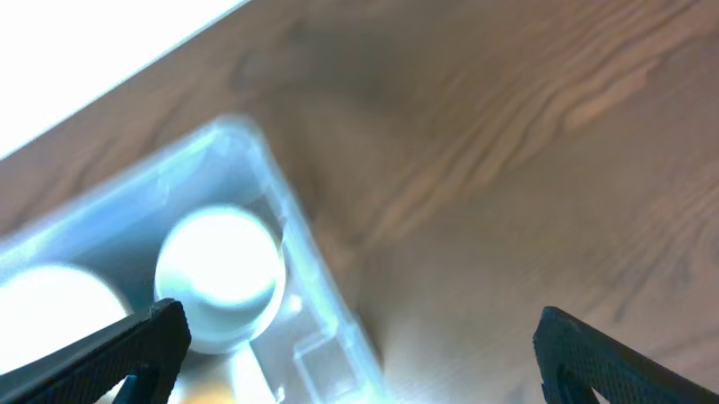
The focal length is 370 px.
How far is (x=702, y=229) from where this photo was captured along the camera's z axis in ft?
1.128

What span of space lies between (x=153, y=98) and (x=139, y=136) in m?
0.051

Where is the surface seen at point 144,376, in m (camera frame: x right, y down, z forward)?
(-0.049, 0.041, 0.083)

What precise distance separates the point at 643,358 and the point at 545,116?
371 mm

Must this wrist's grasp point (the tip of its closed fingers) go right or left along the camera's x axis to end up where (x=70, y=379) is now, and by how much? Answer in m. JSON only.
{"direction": "left", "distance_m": 0.049}

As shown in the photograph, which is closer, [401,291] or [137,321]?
[137,321]

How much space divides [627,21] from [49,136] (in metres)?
0.703

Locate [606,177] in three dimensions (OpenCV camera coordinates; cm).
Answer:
(25.2, -2.3, 36.4)

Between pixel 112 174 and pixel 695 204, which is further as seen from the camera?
pixel 112 174

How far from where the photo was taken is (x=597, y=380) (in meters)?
0.070

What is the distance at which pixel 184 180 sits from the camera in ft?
1.040

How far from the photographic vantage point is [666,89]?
370mm

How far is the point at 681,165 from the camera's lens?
1.169 ft

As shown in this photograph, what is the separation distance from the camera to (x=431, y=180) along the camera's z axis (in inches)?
15.34

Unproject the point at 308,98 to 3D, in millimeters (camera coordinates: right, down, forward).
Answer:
(-56, -120, 427)

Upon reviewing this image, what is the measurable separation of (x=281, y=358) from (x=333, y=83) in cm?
30.9

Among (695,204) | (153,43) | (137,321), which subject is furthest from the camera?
(153,43)

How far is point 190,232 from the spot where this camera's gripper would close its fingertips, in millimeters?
292

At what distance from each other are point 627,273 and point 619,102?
0.175 meters

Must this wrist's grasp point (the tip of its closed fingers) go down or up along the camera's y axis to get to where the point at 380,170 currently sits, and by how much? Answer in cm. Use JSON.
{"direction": "up", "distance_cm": 6.8}

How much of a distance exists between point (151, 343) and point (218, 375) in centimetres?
35.1

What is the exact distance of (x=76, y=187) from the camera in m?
0.452

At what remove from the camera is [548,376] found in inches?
3.42

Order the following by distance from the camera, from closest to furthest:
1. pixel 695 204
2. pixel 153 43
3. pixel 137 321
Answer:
pixel 137 321, pixel 695 204, pixel 153 43

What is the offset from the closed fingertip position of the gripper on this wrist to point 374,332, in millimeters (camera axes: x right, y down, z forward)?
(19, 100, 276)

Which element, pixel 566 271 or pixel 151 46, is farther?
pixel 151 46

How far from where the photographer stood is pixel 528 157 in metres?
0.379
